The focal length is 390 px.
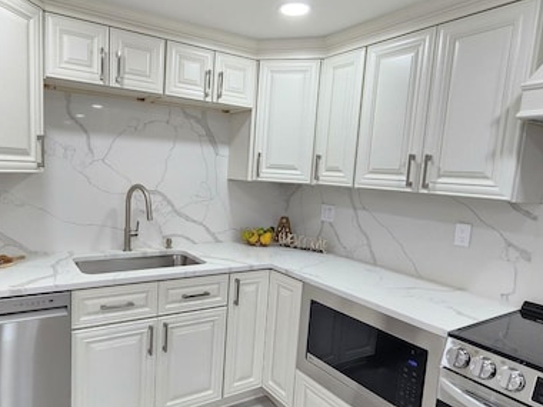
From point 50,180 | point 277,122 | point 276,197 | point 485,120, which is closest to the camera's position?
point 485,120

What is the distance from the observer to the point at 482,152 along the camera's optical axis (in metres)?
1.80

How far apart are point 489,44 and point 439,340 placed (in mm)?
1228

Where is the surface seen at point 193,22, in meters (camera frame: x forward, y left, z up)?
(2.24, 0.46, 1.04)

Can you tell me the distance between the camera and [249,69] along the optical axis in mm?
2542

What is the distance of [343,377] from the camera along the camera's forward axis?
1932 mm

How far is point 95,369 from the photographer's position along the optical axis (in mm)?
1785

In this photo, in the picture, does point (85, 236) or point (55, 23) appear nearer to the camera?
point (55, 23)

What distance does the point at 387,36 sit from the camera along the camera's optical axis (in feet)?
7.09

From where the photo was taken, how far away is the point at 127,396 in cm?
190

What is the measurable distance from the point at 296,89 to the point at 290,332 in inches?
58.6

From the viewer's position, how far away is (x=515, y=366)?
134 cm

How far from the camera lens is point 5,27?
5.28 ft

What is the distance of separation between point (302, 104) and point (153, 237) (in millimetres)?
1299

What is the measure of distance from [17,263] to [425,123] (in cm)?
217

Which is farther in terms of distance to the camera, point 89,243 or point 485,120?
point 89,243

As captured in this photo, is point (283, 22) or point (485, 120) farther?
point (283, 22)

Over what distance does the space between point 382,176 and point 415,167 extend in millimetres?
198

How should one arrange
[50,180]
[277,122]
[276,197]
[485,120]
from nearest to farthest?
1. [485,120]
2. [50,180]
3. [277,122]
4. [276,197]

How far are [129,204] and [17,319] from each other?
967mm

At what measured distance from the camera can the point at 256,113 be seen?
259 centimetres

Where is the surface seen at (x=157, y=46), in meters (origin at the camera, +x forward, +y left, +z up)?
(2.16, 0.65, 0.88)

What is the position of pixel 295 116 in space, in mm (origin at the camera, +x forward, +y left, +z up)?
(2565, -131, 554)
